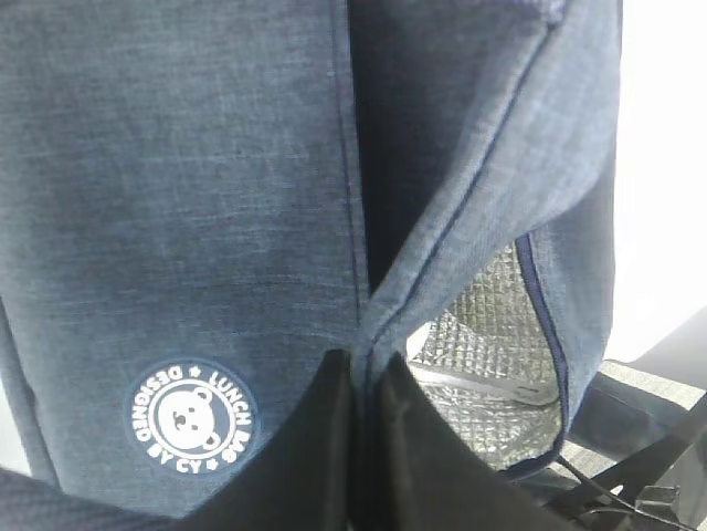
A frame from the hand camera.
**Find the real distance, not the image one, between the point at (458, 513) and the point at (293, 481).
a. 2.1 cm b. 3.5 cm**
a.

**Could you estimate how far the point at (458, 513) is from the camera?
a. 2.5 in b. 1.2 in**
a.

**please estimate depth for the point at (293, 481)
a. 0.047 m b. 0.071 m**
b.

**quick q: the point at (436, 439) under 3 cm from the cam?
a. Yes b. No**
b.

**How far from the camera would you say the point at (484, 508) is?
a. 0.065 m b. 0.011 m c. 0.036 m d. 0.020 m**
a.

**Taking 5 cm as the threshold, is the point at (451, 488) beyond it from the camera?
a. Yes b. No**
a.

